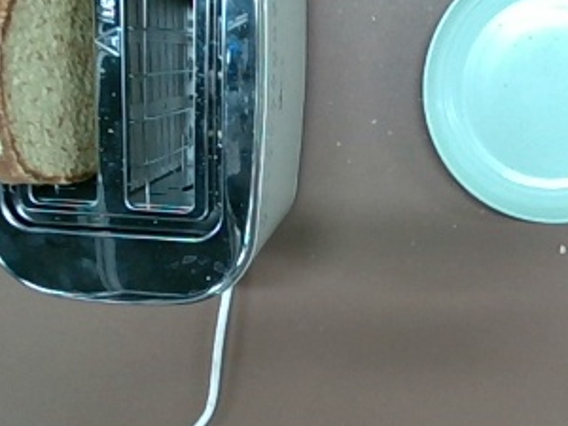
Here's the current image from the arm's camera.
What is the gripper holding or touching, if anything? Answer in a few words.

Nothing; no gripper is visible.

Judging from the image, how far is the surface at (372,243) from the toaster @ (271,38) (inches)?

Roughly 9.0 inches

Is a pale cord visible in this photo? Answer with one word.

Yes

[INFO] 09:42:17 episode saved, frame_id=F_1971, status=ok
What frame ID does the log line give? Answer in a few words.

F_1971

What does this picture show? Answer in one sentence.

A toaster with bread in one slot sits on a brown surface, with a pale mint plate to its right.

